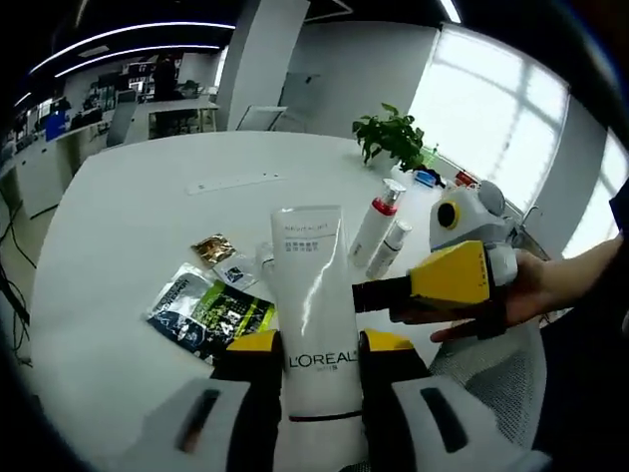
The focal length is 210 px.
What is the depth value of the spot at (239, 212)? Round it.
17 in.

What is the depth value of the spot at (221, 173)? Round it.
22 in.

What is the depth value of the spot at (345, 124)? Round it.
106 in.

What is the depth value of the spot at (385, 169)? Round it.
39 in.

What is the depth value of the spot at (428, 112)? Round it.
75 in.

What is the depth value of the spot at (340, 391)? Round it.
3 in.

